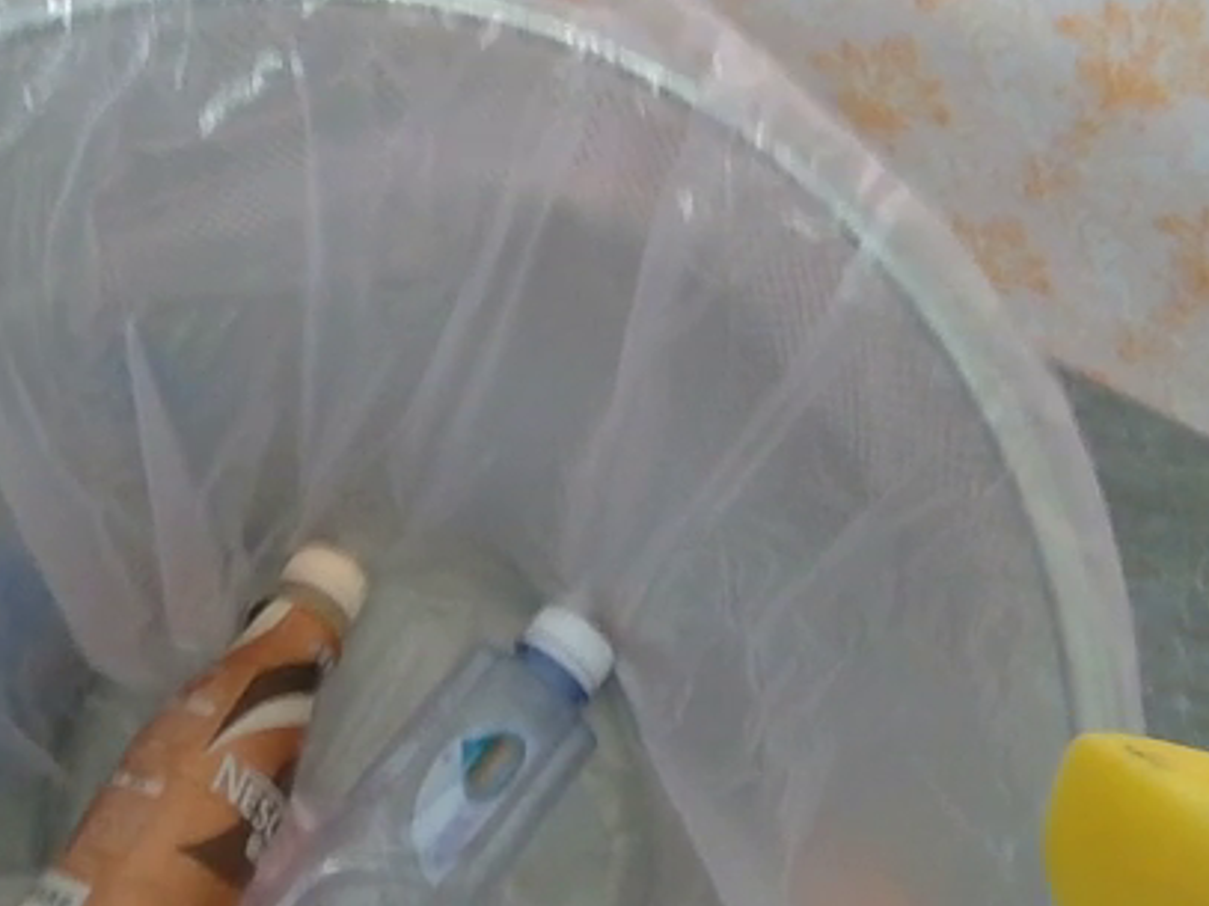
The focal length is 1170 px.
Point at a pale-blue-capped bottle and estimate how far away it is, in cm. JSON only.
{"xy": [399, 836], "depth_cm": 38.5}
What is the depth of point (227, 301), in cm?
29.9
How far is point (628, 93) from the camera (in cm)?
22.5
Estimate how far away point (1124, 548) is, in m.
0.475
